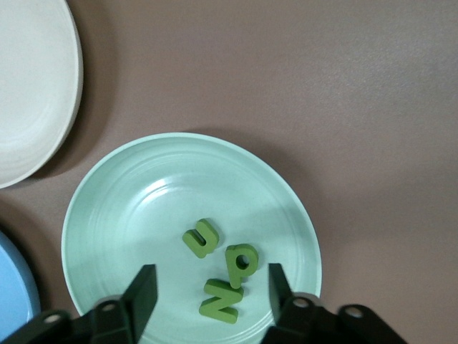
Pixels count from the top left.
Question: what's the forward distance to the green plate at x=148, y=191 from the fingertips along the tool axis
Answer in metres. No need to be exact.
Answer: 0.06 metres

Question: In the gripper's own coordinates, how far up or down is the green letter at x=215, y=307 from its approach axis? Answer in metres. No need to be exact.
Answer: Down by 0.06 metres

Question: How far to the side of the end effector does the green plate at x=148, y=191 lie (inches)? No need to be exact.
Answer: Left by 2 inches

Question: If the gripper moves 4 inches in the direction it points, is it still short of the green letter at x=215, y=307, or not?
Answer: No

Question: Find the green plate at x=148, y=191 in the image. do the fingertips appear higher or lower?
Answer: Lower

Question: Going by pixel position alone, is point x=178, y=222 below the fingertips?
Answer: No

